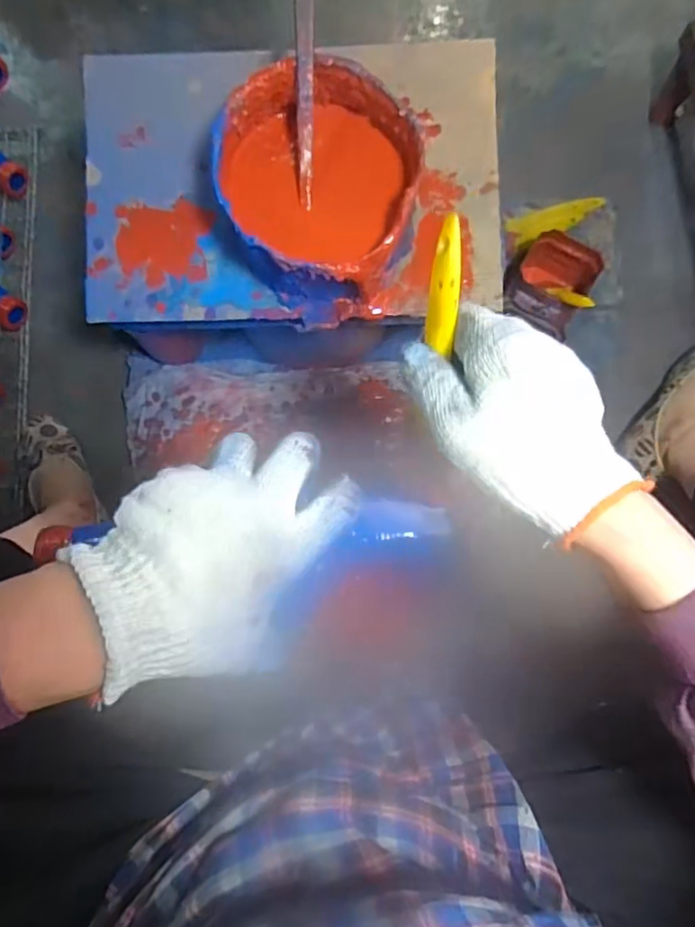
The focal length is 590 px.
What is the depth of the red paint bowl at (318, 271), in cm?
48.9
